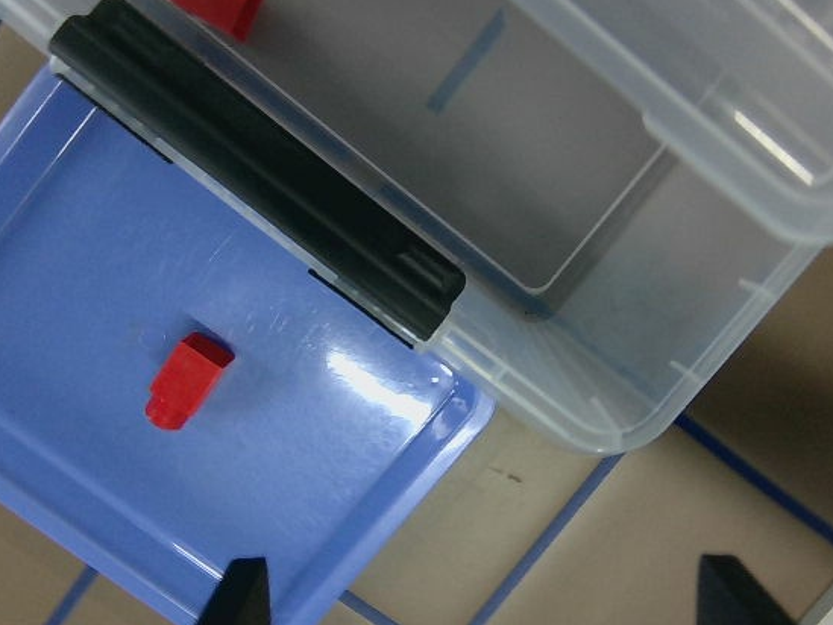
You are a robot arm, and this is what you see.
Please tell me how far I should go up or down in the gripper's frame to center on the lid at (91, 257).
6.3 centimetres up.
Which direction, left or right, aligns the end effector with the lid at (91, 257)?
Left.
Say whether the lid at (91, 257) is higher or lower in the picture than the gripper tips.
Higher.
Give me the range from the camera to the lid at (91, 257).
About 44.3 centimetres.
